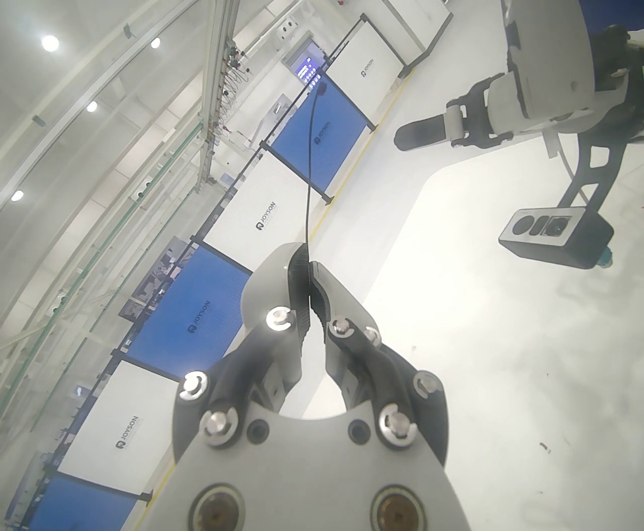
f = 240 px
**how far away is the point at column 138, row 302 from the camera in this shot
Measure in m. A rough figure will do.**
4.00 metres

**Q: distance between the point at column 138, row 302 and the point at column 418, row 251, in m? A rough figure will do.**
4.78 metres

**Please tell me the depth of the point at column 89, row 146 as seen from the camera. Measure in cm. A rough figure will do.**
385 centimetres

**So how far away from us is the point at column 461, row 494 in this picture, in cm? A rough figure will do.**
26 centimetres

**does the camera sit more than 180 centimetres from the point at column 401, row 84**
Yep

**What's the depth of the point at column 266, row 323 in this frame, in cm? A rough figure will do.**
9 centimetres

